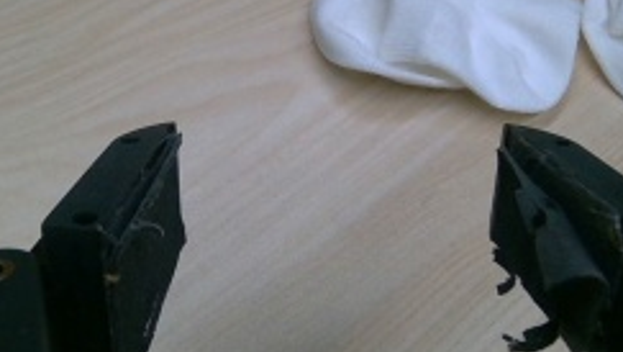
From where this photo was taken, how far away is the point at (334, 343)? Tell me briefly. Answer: The distance from the camera to the point at (334, 343) is 14.9cm.
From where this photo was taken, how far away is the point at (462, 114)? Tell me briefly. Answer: The distance from the camera to the point at (462, 114) is 19.5cm.
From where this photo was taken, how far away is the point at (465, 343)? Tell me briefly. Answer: The distance from the camera to the point at (465, 343) is 15.3cm.
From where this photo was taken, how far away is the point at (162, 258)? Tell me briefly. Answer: The distance from the camera to the point at (162, 258) is 8.9cm.
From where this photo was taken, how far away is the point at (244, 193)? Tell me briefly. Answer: The distance from the camera to the point at (244, 193) is 16.8cm.
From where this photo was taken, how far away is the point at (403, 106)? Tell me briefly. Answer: The distance from the camera to the point at (403, 106) is 19.3cm.
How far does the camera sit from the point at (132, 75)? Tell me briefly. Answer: Relative to the camera, the point at (132, 75) sits at a depth of 18.6cm.
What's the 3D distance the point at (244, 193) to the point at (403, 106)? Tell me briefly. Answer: Taking depth into account, the point at (244, 193) and the point at (403, 106) are 6.5cm apart.
